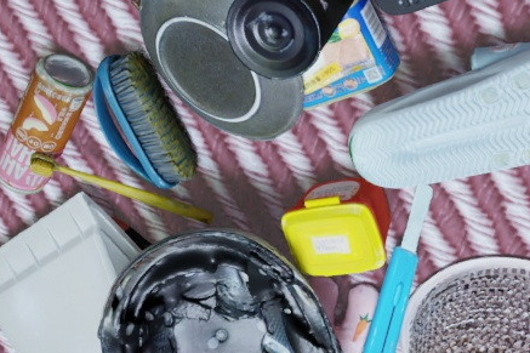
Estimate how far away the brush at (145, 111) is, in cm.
107.5
